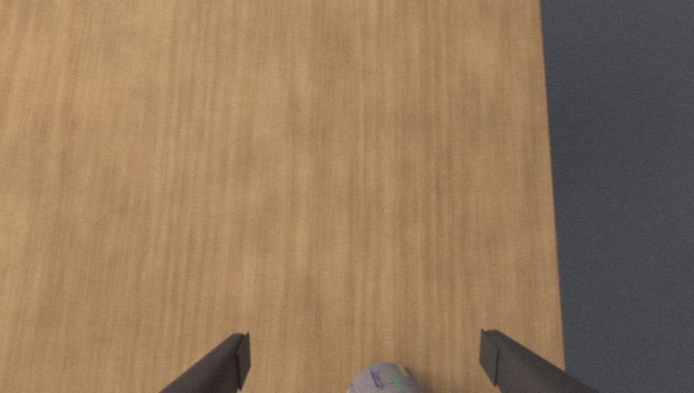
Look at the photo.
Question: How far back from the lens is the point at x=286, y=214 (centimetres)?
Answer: 30.9

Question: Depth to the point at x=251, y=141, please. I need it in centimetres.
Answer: 31.8

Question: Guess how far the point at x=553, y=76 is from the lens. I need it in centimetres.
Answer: 102.8

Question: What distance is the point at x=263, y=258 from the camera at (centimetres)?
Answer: 30.2

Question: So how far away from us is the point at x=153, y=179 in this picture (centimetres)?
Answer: 30.8

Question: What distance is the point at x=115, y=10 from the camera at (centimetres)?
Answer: 33.1

